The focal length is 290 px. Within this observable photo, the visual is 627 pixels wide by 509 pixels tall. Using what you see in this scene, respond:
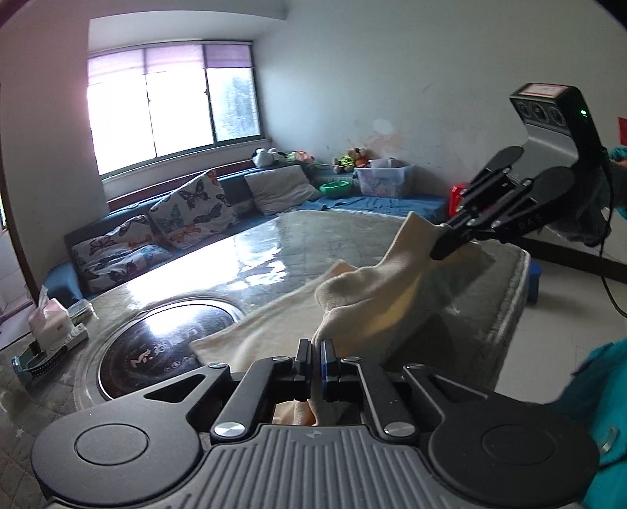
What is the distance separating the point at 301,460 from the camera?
0.169 feet

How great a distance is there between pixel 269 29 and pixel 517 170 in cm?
366.6

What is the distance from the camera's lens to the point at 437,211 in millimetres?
1829

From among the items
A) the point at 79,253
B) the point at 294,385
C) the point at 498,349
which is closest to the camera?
the point at 294,385

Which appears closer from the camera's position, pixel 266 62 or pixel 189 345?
pixel 189 345

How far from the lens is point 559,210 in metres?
0.15

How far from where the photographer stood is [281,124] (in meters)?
3.06

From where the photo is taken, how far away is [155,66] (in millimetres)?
2096

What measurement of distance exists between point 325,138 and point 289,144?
58.6cm

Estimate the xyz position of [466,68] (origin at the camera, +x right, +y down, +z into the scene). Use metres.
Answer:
(1.115, -1.541, 1.508)

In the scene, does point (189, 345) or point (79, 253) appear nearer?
point (189, 345)

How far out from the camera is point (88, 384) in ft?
0.97

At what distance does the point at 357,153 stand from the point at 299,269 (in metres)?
2.26

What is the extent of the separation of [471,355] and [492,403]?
25.6 cm

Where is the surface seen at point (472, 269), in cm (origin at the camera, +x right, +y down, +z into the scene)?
(16.3, -0.8, 27.1)

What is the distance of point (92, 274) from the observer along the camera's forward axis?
140.9 cm

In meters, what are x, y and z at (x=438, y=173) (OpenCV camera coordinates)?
(0.992, -0.832, 2.090)

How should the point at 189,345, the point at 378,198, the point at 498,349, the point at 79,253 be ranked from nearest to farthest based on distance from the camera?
the point at 498,349, the point at 189,345, the point at 79,253, the point at 378,198

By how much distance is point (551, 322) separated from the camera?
1.21m

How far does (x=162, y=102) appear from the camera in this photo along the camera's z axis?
2336 mm

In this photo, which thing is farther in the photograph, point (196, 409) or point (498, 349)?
point (498, 349)

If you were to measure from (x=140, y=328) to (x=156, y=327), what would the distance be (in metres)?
0.04

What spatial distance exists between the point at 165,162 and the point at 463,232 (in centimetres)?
296.8
